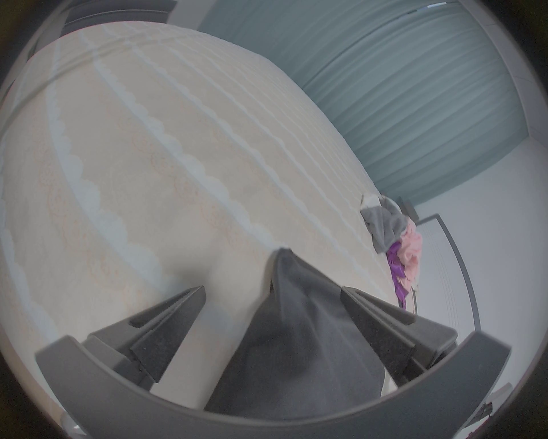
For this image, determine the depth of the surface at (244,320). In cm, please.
About 9.2 centimeters.
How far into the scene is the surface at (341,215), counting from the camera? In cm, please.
Maybe 26.8 centimeters.
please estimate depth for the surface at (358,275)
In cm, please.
It's 22.8 centimeters away.
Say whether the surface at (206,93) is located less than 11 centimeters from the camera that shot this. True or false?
false
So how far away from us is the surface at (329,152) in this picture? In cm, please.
Roughly 41.0 centimeters.
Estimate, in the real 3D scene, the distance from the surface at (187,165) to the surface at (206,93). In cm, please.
Best guess: 14.4 centimeters.
